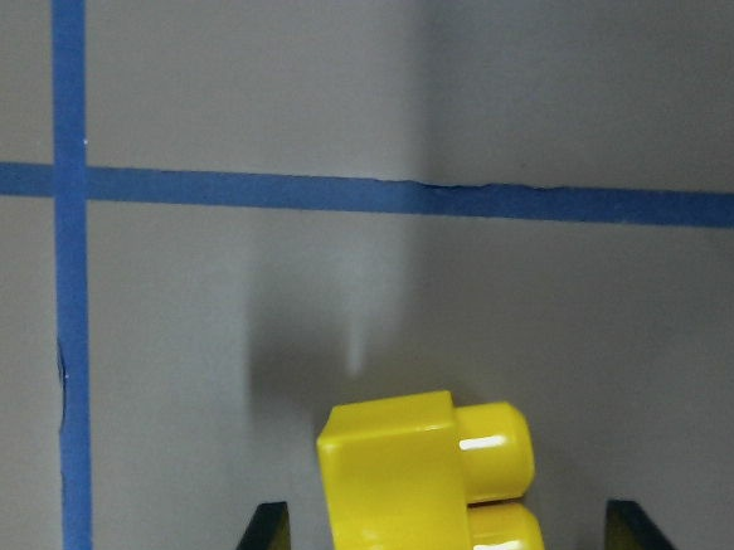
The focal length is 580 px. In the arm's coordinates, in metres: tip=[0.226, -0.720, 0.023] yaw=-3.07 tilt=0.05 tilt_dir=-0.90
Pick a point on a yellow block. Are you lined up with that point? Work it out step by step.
Yellow block: at (407, 462)
Where the gripper would land: (451, 513)
Offset right in the picture ≈ -0.012 m
Offset up in the picture ≈ 0.016 m
Picture right, in the arm's axes = (cos(yaw), sin(yaw)) = (cos(-3.07), sin(-3.07)) = (-0.997, -0.072)
Picture up, in the arm's axes = (-sin(yaw), cos(yaw)) = (0.072, -0.997)
Move = offset right · picture right + offset up · picture up = -0.012 · (-0.997, -0.072) + 0.016 · (0.072, -0.997) = (0.013, -0.015) m
Goal = tip + move = (0.226, -0.720) + (0.013, -0.015) = (0.239, -0.735) m
Distance to move = √(0.013² + (-0.015)²) = 0.01985 m
Lined up (within 0.02 m)? 0.01985 < 0.02, so yes
